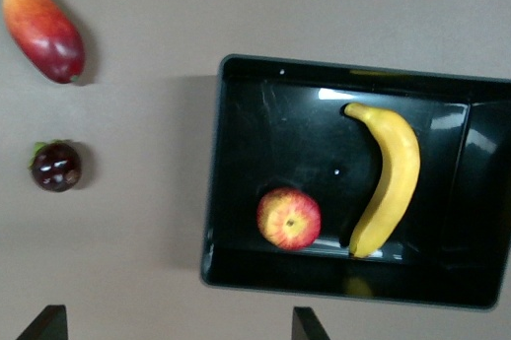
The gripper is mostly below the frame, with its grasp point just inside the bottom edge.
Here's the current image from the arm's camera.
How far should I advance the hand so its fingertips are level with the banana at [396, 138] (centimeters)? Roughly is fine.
28 cm
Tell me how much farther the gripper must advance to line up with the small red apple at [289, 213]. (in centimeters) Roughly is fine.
27 cm
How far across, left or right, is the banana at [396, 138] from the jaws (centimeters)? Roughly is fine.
right 23 cm
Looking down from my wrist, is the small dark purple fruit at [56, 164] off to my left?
yes
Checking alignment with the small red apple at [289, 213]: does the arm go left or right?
right
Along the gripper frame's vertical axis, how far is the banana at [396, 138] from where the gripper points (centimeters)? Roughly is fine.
up 9 cm
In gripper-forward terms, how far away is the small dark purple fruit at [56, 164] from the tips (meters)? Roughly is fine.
0.28 m
